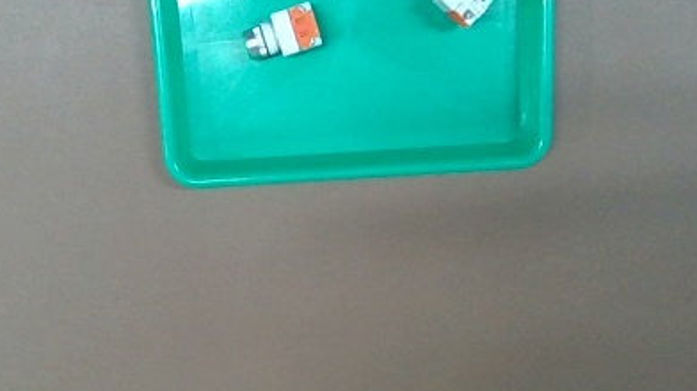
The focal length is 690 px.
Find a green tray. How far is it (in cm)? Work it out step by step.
Location: (406, 91)
Edge pixels: (155, 42), (552, 9)
Apparent span = √((552 - 155)² + (42 - 9)²) = 398 px
Physical span ≈ 33.1 cm
Distance = focal length × physical span / apparent span = 690 × 33.1 / 398 = 57.4 cm
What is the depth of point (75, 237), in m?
0.647
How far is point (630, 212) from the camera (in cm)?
62.5
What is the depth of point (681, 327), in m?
0.648
